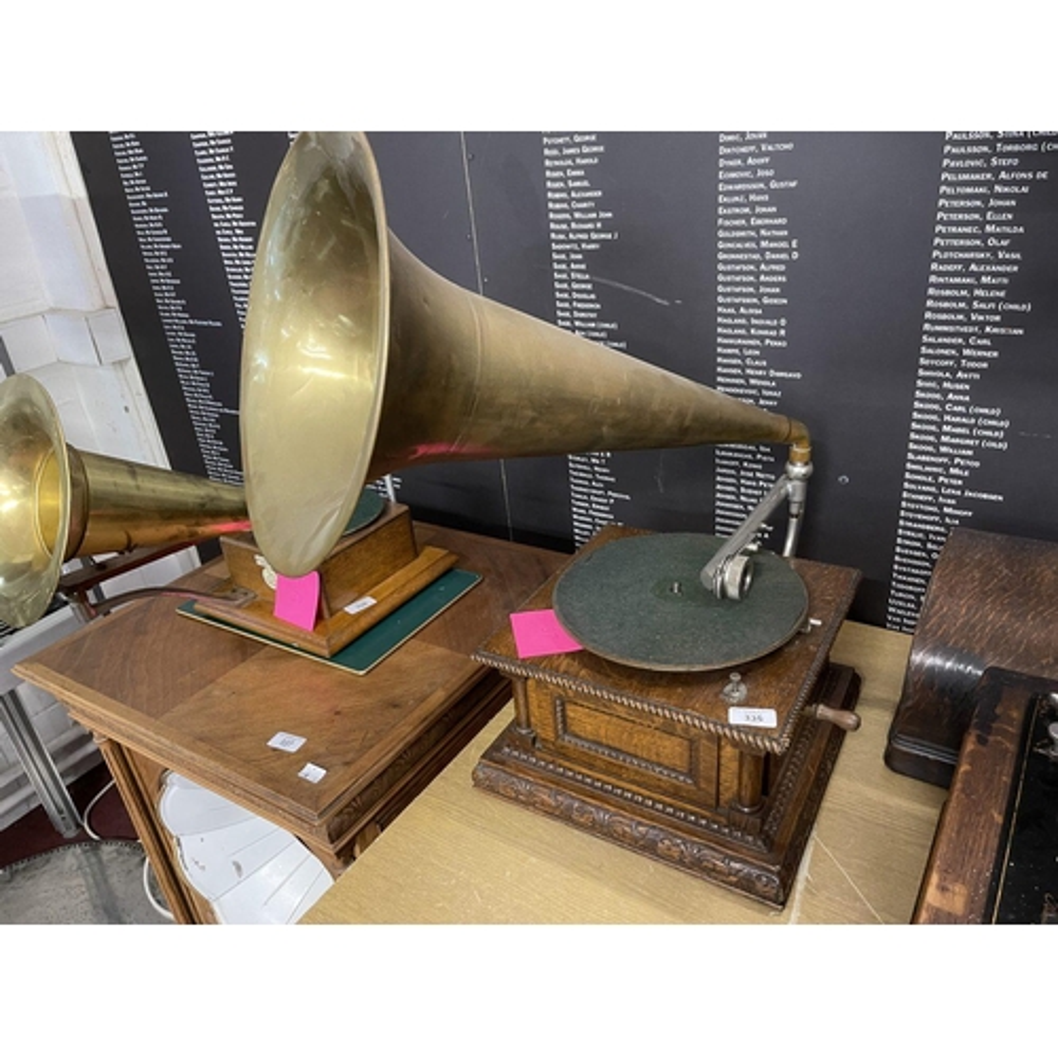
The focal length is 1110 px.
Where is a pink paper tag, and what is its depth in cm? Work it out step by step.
Pixel: (540, 633)
Edge pixels: (511, 625), (580, 648)
Span in pixels = sqrt((580 - 511)**2 + (648 - 625)**2) = 73 px
True span ~ 9.1 cm
Distance from the camera = focal length * true span / span in pixels = 1110 * 9.1 / 73 = 138.4 cm
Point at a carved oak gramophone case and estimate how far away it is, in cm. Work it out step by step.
Pixel: (682, 731)
Edge pixels: (483, 756), (855, 726)
Span in pixels = sqrt((855 - 483)**2 + (756 - 726)**2) = 373 px
True span ~ 43.8 cm
Distance from the camera = focal length * true span / span in pixels = 1110 * 43.8 / 373 = 130.3 cm
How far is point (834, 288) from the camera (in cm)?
148.5
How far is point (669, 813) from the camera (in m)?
1.31
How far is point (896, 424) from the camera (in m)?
1.52
